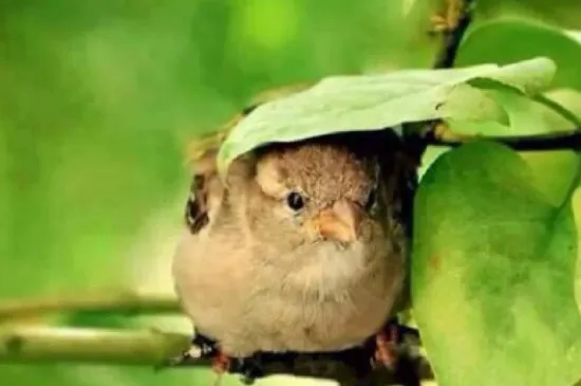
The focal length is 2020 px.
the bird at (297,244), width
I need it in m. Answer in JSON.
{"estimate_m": 0.072}
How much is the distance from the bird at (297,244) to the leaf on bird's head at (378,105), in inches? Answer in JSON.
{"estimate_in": 5.8}
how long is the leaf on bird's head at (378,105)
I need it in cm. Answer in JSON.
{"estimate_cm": 7.5}
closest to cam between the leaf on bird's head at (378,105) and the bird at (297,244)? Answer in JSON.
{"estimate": "leaf on bird's head"}
